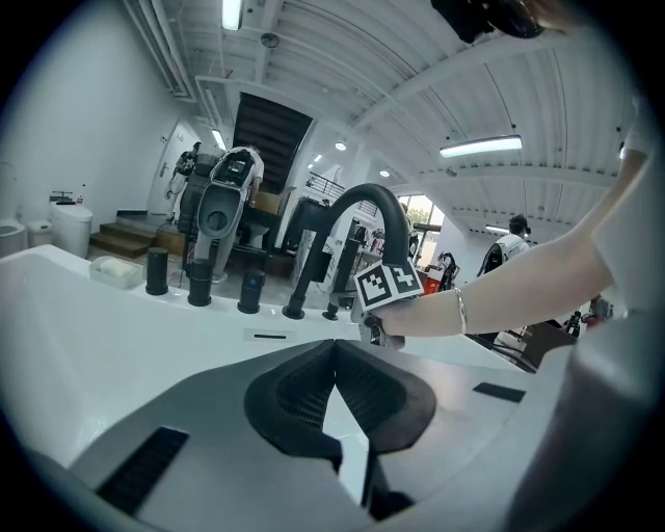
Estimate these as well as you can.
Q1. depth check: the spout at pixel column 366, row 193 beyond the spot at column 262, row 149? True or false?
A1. False.

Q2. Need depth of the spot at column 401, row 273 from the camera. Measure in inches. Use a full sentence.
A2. Looking through the camera, the spot at column 401, row 273 is about 9.4 in away.

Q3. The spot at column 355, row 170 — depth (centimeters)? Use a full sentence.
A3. The spot at column 355, row 170 lies at roughly 269.9 cm from the camera.

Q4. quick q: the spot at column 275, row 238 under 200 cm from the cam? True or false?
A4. False.

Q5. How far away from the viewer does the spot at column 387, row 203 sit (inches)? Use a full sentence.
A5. The spot at column 387, row 203 has a depth from the camera of 7.6 in.

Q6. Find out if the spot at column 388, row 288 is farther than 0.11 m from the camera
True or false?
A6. True.

